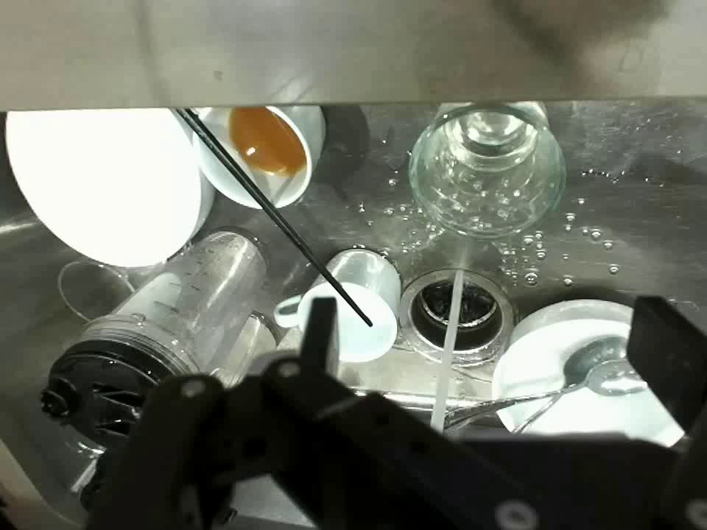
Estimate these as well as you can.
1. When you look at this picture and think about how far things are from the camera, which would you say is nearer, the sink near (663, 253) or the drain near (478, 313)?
The sink
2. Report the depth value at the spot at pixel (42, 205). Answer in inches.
Approx. 18.1 inches
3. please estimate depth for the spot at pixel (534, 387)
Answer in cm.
Approx. 47.0 centimeters
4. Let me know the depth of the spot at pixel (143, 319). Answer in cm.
Approx. 38.5 centimeters
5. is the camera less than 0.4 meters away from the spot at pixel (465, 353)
No
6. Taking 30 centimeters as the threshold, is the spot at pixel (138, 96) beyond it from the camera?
No
